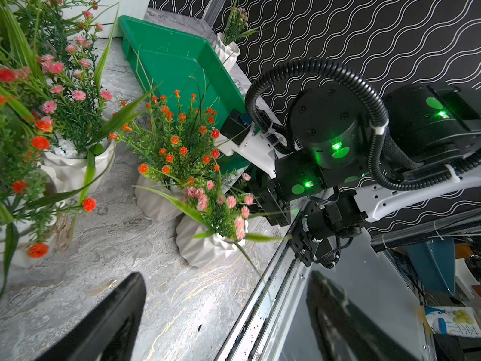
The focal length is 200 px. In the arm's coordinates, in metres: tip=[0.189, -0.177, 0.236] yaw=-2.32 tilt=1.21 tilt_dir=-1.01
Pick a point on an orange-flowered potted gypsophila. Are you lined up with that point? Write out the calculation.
Orange-flowered potted gypsophila: pixel (172, 146)
Going straight down, the gripper lands at: (123, 317)
Gap right in the picture ≈ -0.019 m, ignoring height (the point only appears right of the landing spot because of the viewpoint)
Gap up in the picture ≈ 0.141 m
Picture right, in the arm's axes = (cos(yaw), sin(yaw)) = (cos(-2.32), sin(-2.32)) = (-0.681, -0.732)
Picture up, in the arm's axes = (-sin(yaw), cos(yaw)) = (0.732, -0.681)
Move = gap right × picture right + gap up × picture up = -0.019 × (-0.681, -0.732) + 0.141 × (0.732, -0.681) = (0.116, -0.082) m
Target = tip + move = (0.189, -0.177) + (0.116, -0.082) = (0.305, -0.259) m
Length of the move = √(0.116² + (-0.082)²) = 0.142 m
Lined up (within 0.02 m)? 0.142 ≥ 0.02, so no
